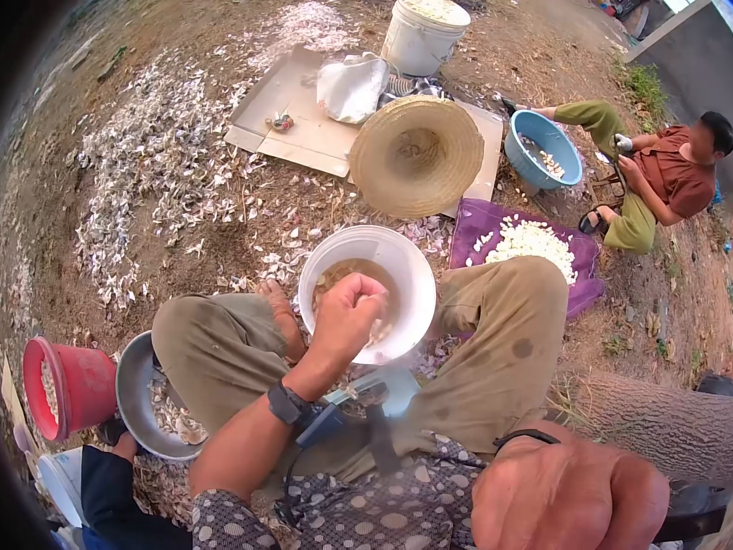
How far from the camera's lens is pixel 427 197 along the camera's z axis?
0.872 meters

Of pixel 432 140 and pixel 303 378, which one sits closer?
pixel 303 378

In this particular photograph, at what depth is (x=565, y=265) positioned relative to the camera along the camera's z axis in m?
0.950

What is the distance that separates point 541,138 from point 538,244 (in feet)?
1.783

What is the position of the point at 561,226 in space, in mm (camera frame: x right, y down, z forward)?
(859, -226, 1024)

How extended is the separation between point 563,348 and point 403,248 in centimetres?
84.8

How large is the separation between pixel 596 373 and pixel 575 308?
0.995 ft

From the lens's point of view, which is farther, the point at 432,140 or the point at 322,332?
the point at 432,140

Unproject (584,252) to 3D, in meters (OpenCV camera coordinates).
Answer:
(0.987, -0.115, 1.006)

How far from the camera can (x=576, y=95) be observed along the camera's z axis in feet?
4.638

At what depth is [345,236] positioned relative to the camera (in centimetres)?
55.9

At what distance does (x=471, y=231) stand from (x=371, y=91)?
62.8 centimetres

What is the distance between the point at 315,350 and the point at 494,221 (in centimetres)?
87.0

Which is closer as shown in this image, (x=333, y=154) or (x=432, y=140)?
(x=432, y=140)

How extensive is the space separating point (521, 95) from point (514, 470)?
1740 mm

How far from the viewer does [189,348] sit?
11.18 inches

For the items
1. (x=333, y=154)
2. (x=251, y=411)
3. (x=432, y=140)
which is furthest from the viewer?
(x=333, y=154)

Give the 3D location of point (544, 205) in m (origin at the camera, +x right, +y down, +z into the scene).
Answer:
(0.777, -0.317, 1.042)

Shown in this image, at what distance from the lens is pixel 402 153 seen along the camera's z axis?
2.881 feet

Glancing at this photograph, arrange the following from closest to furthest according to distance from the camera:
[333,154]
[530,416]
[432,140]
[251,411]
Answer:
[251,411]
[530,416]
[432,140]
[333,154]

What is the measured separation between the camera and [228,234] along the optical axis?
32.79 inches

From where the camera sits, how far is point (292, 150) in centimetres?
90.3

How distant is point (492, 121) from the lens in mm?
1010
